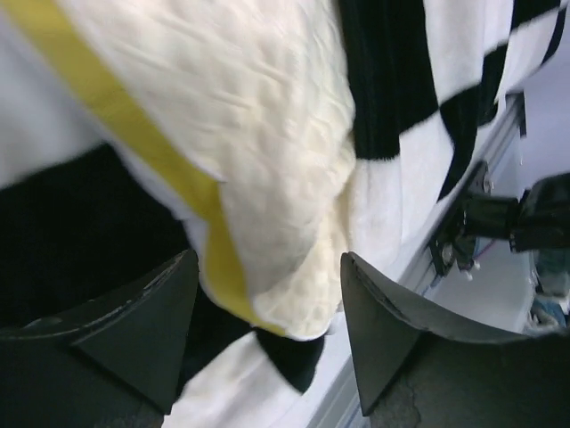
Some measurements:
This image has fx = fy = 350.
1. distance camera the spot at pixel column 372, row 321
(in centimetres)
The spot at pixel column 372, row 321 lies at roughly 9.7 cm from the camera.
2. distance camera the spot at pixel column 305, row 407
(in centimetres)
The spot at pixel column 305, row 407 lies at roughly 30.6 cm from the camera.
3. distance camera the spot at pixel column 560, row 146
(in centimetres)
The spot at pixel column 560, row 146 lies at roughly 63.1 cm from the camera.
